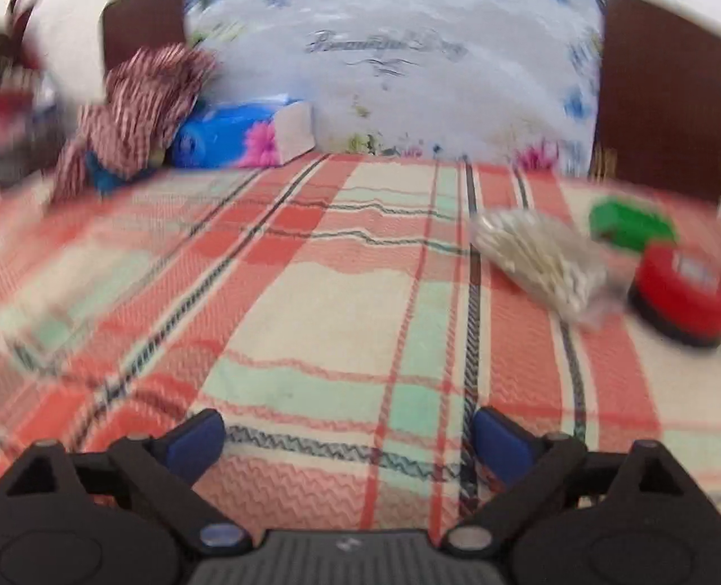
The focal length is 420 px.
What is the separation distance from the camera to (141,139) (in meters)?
0.35

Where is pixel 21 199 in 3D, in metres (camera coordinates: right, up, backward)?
(-0.432, 0.129, -0.399)

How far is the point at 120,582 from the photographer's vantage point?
41 mm

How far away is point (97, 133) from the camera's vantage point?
13.09 inches

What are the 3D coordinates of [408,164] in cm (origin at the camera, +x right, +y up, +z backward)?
(4.9, 13.0, -40.9)

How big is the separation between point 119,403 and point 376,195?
0.815 feet

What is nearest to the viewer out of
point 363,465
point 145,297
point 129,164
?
point 363,465

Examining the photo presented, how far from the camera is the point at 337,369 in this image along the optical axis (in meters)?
0.17

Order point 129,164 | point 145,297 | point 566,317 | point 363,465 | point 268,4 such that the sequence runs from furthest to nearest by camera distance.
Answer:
point 268,4 → point 129,164 → point 145,297 → point 566,317 → point 363,465

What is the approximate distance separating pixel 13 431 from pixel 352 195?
287 millimetres

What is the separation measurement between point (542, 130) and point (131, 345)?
1.442ft

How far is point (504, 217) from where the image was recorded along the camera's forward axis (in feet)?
0.77

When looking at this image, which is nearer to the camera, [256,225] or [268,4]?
[256,225]

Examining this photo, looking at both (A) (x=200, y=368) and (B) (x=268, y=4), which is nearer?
(A) (x=200, y=368)

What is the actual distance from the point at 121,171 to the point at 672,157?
60.7 cm

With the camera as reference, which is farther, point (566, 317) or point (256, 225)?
point (256, 225)

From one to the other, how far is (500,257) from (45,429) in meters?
0.24

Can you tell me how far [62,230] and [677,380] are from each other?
459 millimetres

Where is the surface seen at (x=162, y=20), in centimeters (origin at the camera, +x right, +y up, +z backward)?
(-24.9, 35.7, -41.3)

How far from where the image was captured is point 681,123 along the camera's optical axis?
35.4 centimetres

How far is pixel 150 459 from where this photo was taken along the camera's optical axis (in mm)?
77

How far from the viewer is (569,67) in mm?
366

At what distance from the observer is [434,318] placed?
0.20m
